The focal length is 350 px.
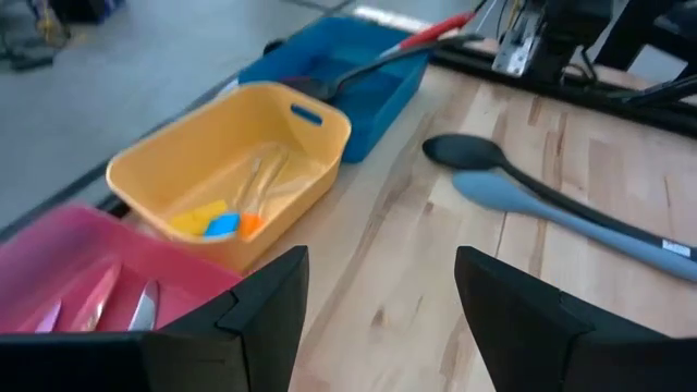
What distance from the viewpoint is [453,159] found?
17.34 inches

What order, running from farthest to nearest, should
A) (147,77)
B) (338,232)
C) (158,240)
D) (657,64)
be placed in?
(147,77)
(657,64)
(338,232)
(158,240)

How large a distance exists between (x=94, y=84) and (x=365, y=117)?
2.238 meters

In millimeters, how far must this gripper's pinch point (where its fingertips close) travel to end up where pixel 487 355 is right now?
38

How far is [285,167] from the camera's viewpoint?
0.422m

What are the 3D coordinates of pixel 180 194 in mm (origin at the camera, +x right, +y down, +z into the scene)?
(-183, -5, 374)

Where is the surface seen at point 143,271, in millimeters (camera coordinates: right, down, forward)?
(-188, 65, 315)

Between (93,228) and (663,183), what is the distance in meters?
0.647

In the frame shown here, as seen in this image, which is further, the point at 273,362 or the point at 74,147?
the point at 74,147

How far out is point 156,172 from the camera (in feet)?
1.124

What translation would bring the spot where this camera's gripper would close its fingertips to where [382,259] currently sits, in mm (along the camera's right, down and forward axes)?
(21, 41, 240)

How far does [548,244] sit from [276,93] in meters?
0.343

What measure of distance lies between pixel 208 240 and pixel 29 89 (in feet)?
8.215

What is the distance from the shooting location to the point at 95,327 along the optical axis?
0.930 ft

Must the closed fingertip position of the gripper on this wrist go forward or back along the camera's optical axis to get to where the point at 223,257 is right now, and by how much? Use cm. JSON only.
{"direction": "forward", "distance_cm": 17.8}

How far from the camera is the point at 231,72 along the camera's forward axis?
7.249 feet

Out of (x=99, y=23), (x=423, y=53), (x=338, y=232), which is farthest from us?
(x=99, y=23)

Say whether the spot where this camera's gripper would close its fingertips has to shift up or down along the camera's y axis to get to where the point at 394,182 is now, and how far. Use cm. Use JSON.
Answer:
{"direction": "up", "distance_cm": 3.9}

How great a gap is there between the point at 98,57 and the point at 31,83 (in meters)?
0.403

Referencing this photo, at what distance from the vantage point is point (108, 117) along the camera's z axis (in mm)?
1854

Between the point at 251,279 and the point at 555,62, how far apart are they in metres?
0.628

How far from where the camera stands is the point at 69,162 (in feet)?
5.317

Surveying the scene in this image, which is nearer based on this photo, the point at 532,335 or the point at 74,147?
the point at 532,335

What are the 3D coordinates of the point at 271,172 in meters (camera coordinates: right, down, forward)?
(-0.094, -0.031, 0.414)

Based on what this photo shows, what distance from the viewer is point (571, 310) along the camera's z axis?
6.6cm

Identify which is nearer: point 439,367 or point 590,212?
point 439,367

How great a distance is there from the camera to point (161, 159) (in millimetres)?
343
